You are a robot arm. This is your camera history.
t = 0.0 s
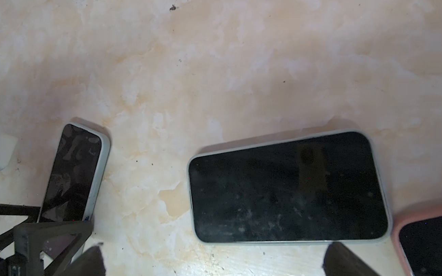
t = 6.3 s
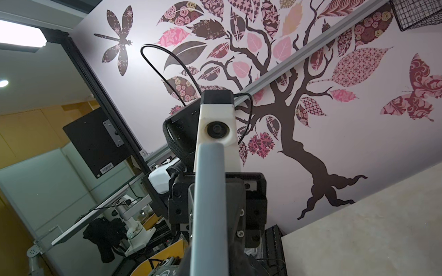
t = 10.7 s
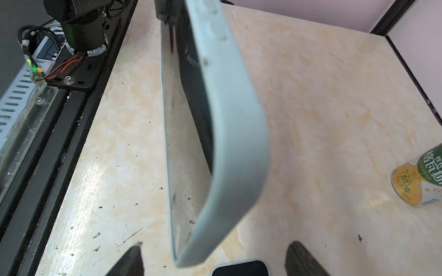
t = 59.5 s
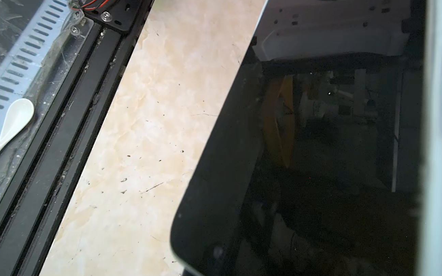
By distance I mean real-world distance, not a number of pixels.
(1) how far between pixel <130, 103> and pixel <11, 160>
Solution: 0.149 m.
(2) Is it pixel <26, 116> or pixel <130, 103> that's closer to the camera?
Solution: Pixel <26, 116>.
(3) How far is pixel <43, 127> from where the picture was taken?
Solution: 0.277 m.
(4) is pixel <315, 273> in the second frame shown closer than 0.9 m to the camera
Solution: Yes.
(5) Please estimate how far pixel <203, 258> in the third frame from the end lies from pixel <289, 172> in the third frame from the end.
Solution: 0.761 m.
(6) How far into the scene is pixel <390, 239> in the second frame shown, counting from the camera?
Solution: 0.546 m.
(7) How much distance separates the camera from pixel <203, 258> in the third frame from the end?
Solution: 0.067 m.
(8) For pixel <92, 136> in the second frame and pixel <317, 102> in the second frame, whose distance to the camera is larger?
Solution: Pixel <92, 136> in the second frame.
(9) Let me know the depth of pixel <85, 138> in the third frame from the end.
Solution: 0.888 m.
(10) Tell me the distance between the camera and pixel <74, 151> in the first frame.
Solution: 0.266 m.
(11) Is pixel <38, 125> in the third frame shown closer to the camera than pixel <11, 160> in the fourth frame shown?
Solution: No.
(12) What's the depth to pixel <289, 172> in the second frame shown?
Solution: 0.787 m.
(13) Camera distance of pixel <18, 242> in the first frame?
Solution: 0.185 m.
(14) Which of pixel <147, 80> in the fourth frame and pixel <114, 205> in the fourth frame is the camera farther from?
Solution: Pixel <147, 80> in the fourth frame.
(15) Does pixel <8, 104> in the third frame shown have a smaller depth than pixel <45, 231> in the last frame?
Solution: No.
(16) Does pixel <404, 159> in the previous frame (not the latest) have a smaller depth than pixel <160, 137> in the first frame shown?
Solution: No.
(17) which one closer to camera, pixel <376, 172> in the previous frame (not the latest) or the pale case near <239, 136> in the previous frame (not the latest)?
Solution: The pale case near <239, 136> in the previous frame (not the latest).
